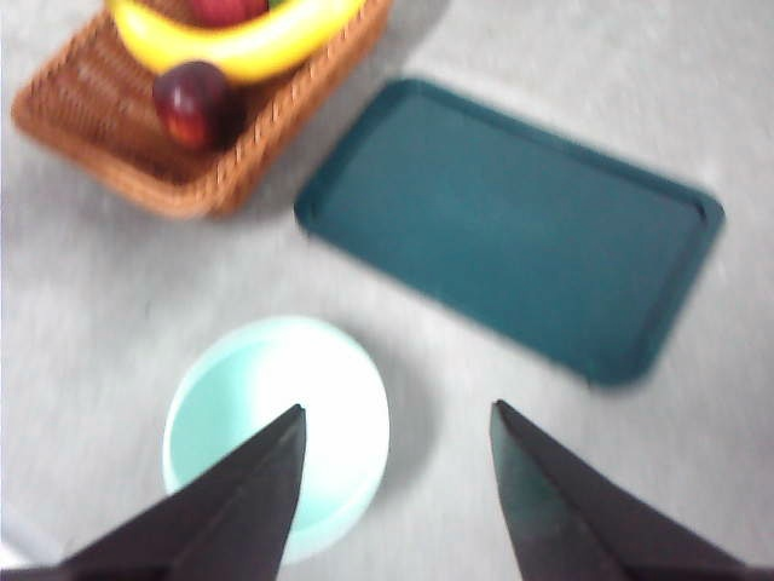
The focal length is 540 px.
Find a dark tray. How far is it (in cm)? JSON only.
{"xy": [508, 224], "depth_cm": 38.1}
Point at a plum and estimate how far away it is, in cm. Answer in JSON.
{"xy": [195, 104], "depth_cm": 37.4}
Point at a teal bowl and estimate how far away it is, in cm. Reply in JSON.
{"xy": [322, 418], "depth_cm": 34.3}
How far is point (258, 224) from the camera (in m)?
0.402
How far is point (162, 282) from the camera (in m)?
0.390
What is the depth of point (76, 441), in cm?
35.0
